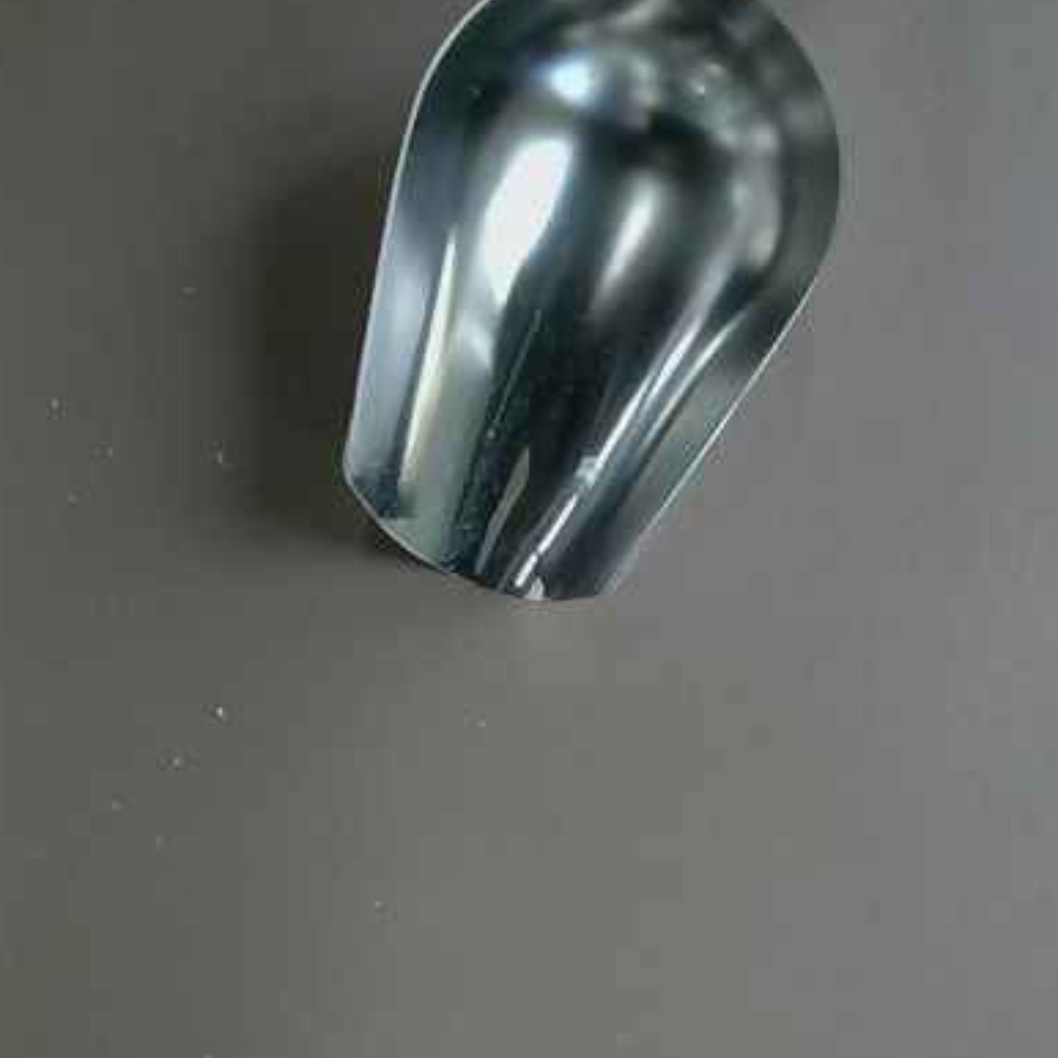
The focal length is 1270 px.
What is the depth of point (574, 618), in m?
0.322
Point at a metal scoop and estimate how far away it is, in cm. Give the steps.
Location: (612, 217)
Edges: (392, 197), (803, 292)
Size in the image = sqrt((803 - 392)^2 + (292 - 197)^2) = 422 px
Real size ≈ 9.6 cm
Distance from the camera = focal length * real size / size in the image = 1270 * 9.6 / 422 = 28.9 cm
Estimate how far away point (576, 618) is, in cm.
32.2
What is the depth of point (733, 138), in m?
0.296
